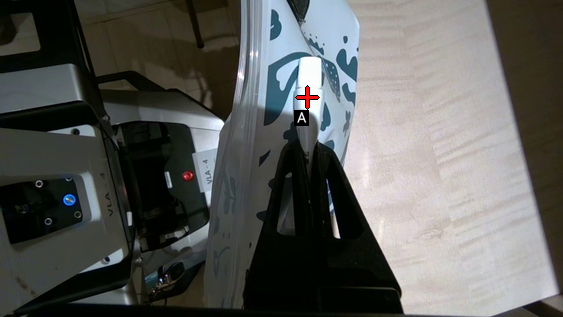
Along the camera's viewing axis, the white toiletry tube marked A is 10.8 cm out.
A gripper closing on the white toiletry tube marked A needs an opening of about 1.1 cm.
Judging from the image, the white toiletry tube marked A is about 4.2 cm long.
